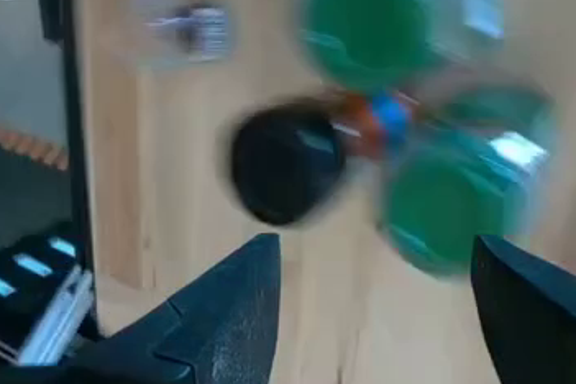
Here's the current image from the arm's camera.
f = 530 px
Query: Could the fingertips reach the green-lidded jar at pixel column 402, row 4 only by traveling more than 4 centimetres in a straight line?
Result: Yes
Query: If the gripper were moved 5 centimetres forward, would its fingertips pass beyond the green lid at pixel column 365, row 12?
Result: No
